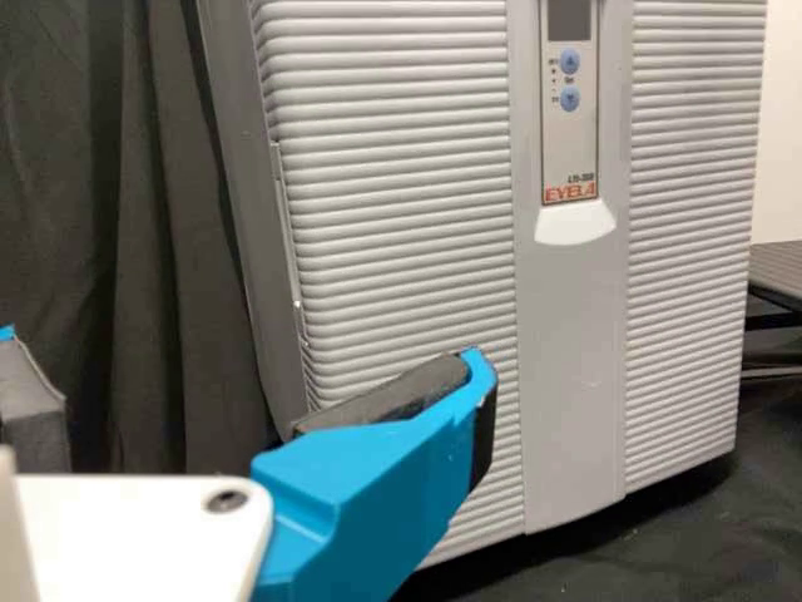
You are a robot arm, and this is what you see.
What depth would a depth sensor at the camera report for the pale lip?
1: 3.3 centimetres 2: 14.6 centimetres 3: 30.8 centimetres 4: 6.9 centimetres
3
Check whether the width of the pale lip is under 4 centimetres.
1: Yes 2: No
1
